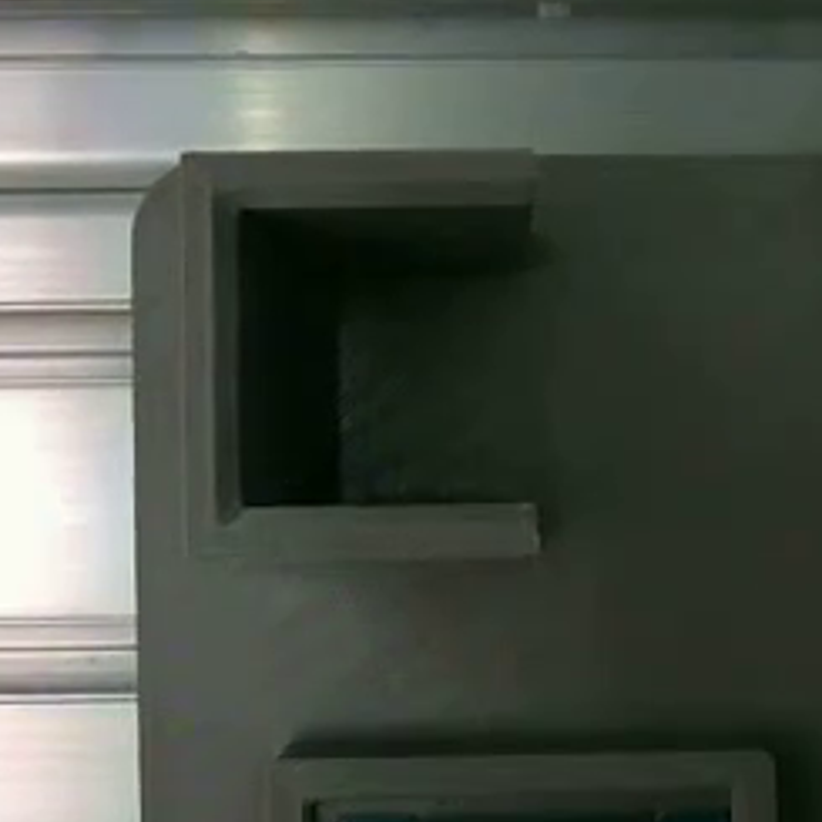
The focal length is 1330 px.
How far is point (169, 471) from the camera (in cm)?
16.1
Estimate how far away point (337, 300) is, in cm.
16.0
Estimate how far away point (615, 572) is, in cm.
16.2
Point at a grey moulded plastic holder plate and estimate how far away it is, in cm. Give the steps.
Pixel: (290, 233)
Opposite edges: (341, 156), (345, 562)
Size in pixels = √((345 − 341)² + (562 − 156)²) = 406 px
Real size ≈ 3.9 cm
Depth = focal length × real size ÷ size in pixels = 1330 × 3.9 ÷ 406 = 12.8 cm
